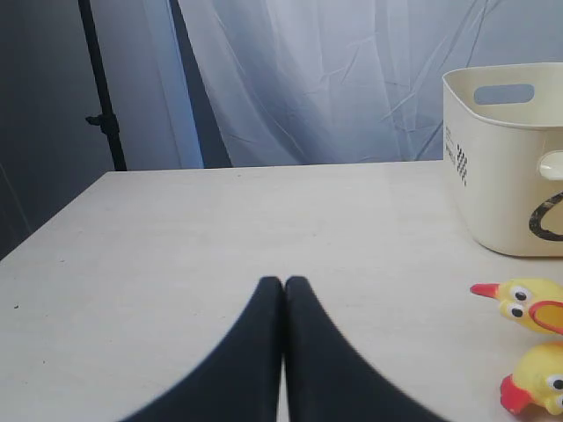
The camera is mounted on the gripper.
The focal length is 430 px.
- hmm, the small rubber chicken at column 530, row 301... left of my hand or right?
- Right.
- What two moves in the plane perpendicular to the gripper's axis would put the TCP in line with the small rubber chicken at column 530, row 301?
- Right 16.2 cm and down 9.5 cm.
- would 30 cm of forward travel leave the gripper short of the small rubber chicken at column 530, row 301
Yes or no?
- No.
